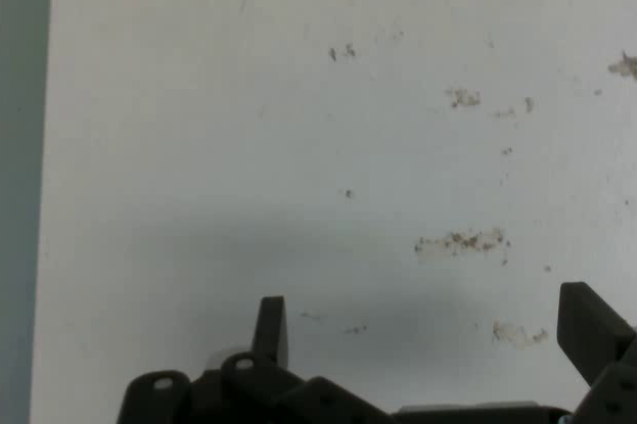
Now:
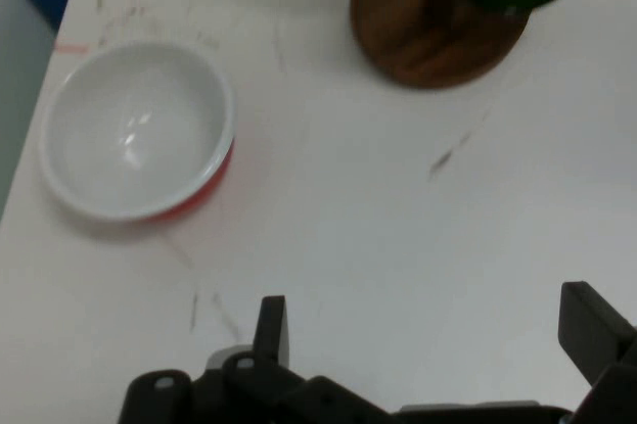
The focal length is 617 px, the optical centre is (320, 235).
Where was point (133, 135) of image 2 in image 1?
out of view
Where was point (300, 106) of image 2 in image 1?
out of view
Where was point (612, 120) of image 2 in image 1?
out of view
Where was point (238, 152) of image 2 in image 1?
out of view
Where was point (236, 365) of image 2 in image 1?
on the gripper
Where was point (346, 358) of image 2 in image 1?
out of view
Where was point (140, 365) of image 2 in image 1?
out of view
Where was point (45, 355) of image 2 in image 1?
out of view
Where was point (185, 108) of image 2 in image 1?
out of view
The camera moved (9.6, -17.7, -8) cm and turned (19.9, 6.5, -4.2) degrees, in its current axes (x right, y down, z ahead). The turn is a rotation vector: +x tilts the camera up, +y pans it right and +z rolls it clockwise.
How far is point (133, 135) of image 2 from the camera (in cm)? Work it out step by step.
Same point in image 1: out of view, so can't triangulate
Estimated depth ≈ 49.7 cm
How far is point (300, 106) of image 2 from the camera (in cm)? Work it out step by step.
Same point in image 1: out of view, so can't triangulate
Estimated depth ≈ 49.9 cm
